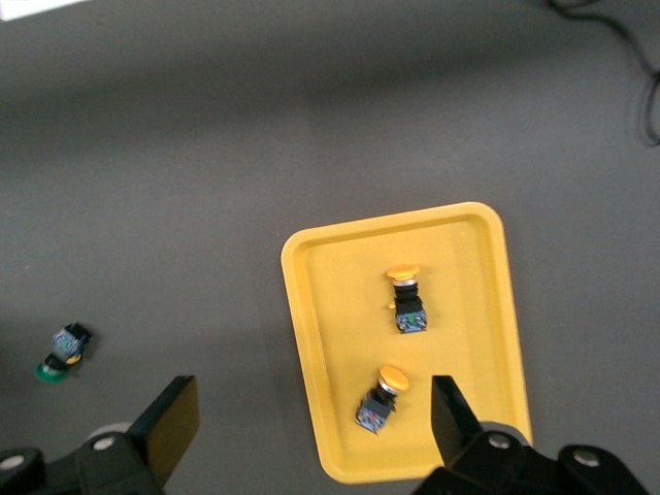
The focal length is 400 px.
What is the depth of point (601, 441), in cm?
50.0
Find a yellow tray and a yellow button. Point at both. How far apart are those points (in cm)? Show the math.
Yellow tray: pixel (340, 291), depth ≈ 51.5 cm
Yellow button: pixel (393, 376), depth ≈ 49.6 cm
Difference across the image ≈ 12.3 cm
Depth difference = 51.5 - 49.6 = 1.9 cm
Straight-line distance = sqrt(difference across the image^2 + depth difference^2) = sqrt(12.3^2 + 1.9^2) = 12.4 cm
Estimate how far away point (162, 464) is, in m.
0.122
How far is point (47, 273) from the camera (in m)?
0.568
